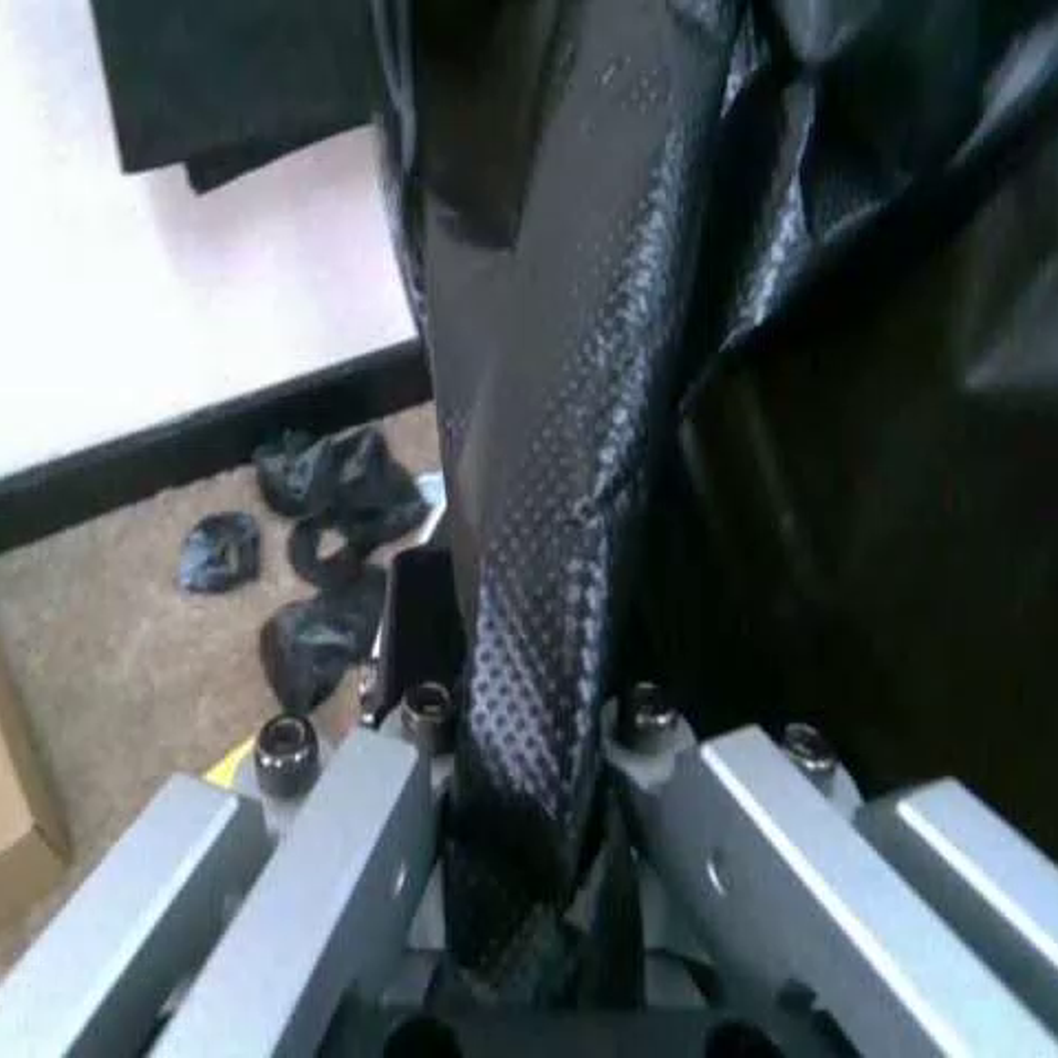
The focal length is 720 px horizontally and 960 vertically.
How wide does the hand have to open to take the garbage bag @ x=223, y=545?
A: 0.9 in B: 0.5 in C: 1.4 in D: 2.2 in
D: 2.2 in

